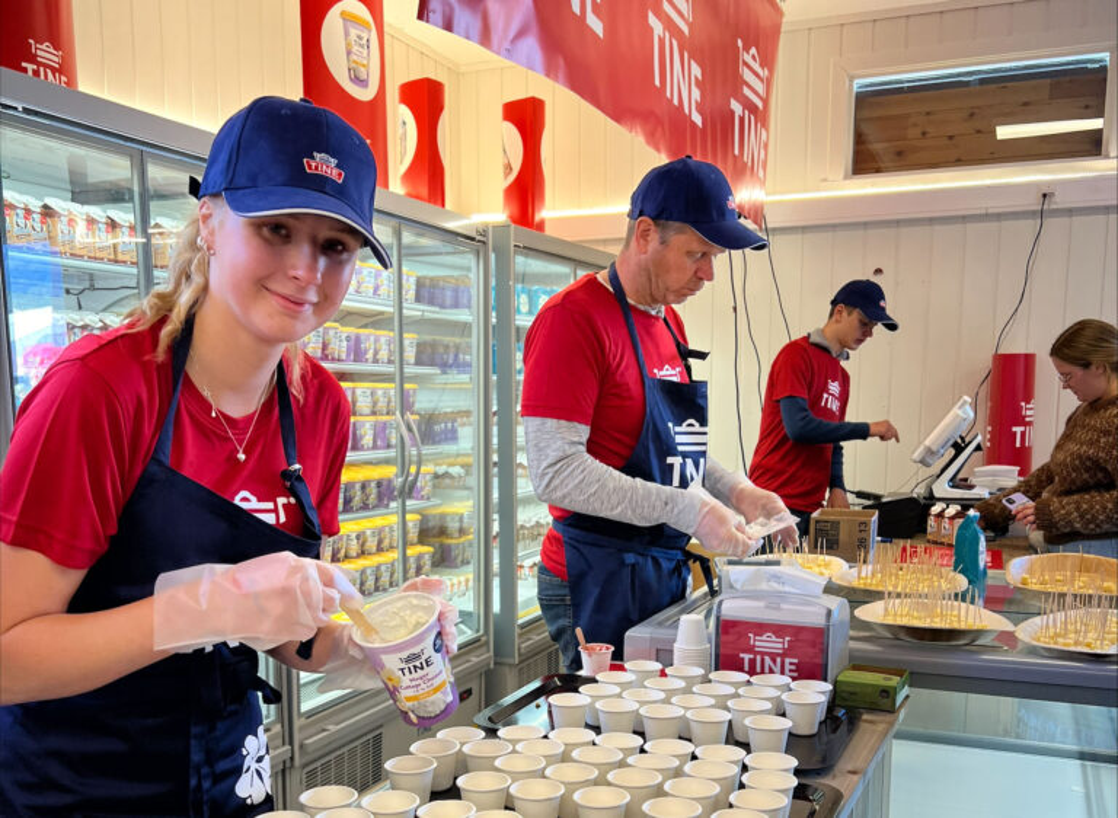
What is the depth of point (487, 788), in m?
1.106
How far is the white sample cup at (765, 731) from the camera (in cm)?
129.5
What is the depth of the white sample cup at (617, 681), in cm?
152.2
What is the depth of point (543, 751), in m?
1.238
